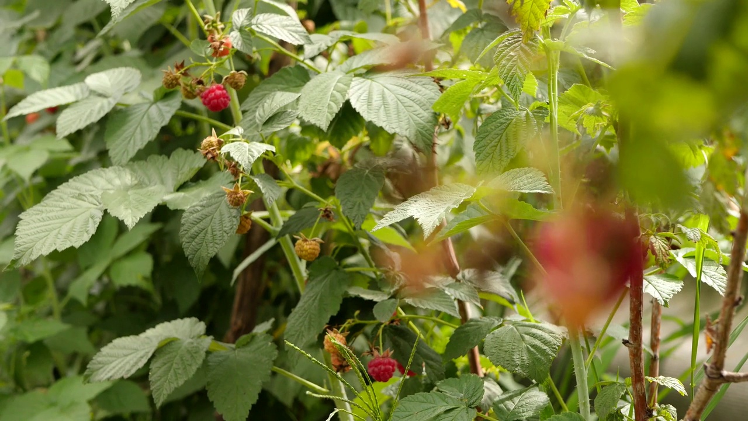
Prompt: The green leaf near (66, 215) — how wide is it in reality?
Response: roughly 0.042 m

Prompt: Actual length of the green leaf near (66, 215), please.
Response: roughly 0.100 m

Prompt: How wide is the thorny stem near (654, 349), so I know how far to open the claw?
Response: roughly 0.007 m

